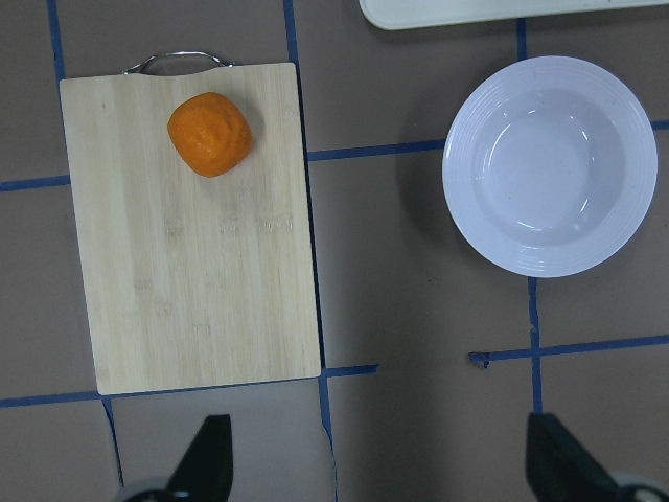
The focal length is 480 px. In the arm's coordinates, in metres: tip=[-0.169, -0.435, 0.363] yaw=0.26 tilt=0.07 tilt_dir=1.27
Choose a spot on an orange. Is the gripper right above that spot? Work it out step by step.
Orange: pixel (207, 128)
Spot straight below the gripper: (340, 286)
Error right in the image ≈ -0.116 m
Error up in the image ≈ 0.154 m
Image right, in the arm's axes = (cos(yaw), sin(yaw)) = (cos(0.26), sin(0.26)) = (0.966, 0.257)
Image up, in the arm's axes = (-sin(yaw), cos(yaw)) = (-0.257, 0.966)
Move = error right × image right + error up × image up = -0.116 × (0.966, 0.257) + 0.154 × (-0.257, 0.966) = (-0.152, 0.119) m
Target = tip + move = (-0.169, -0.435) + (-0.152, 0.119) = (-0.321, -0.316) m
Distance to move = √((-0.152)² + 0.119²) = 0.193 m
Lined up (within 0.02 m)? 0.193 ≥ 0.02, so no
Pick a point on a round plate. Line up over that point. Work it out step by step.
Round plate: pixel (551, 152)
Spot straight below the gripper: (340, 286)
Error right in the image ≈ 0.228 m
Error up in the image ≈ 0.140 m
Image right, in the arm's axes = (cos(yaw), sin(yaw)) = (cos(0.26), sin(0.26)) = (0.966, 0.257)
Image up, in the arm's axes = (-sin(yaw), cos(yaw)) = (-0.257, 0.966)
Move = error right × image right + error up × image up = 0.228 × (0.966, 0.257) + 0.140 × (-0.257, 0.966) = (0.184, 0.194) m
Target = tip + move = (-0.169, -0.435) + (0.184, 0.194) = (0.015, -0.241) m
Distance to move = √(0.184² + 0.194²) = 0.267 m
Already lined up (within 0.02 m)? 0.267 ≥ 0.02, so no
